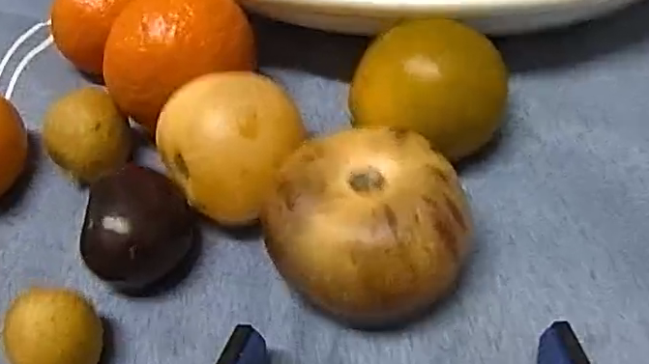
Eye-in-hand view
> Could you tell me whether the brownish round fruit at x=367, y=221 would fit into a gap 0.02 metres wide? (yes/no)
no
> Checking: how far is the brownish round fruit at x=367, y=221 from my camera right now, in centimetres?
It's 11.7 centimetres away.
